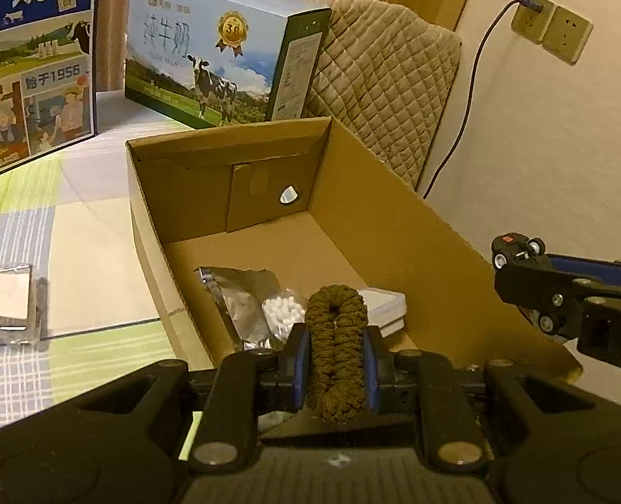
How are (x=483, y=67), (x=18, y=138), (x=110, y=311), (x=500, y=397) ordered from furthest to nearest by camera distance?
(x=483, y=67) > (x=18, y=138) > (x=110, y=311) > (x=500, y=397)

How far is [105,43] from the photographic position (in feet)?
3.77

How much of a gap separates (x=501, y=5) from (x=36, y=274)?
34.99 inches

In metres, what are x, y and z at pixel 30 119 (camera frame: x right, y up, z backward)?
(-0.350, 0.158, -0.413)

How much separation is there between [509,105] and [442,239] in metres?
0.55

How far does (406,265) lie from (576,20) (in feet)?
1.88

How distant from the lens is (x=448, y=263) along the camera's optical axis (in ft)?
1.08

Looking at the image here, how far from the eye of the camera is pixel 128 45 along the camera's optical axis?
21.02 inches

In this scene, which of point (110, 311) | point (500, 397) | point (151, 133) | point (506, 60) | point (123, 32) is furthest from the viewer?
point (123, 32)

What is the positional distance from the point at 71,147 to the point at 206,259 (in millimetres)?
275

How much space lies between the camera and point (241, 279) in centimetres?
34.6

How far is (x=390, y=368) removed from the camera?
104 millimetres

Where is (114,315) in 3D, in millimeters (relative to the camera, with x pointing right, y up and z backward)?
(-178, -58, -345)

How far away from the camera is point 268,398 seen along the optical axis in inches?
3.97

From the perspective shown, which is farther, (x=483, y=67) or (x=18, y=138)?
(x=483, y=67)

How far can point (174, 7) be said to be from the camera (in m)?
0.47

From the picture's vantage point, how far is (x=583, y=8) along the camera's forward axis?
51.2cm

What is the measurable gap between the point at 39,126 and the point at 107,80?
967 millimetres

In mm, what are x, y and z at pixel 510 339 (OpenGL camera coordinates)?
(151, -68, -287)

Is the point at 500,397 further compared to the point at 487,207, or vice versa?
the point at 487,207

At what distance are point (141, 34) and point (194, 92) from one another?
0.13m

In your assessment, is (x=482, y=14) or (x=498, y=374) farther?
(x=482, y=14)

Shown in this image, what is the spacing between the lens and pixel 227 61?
484mm
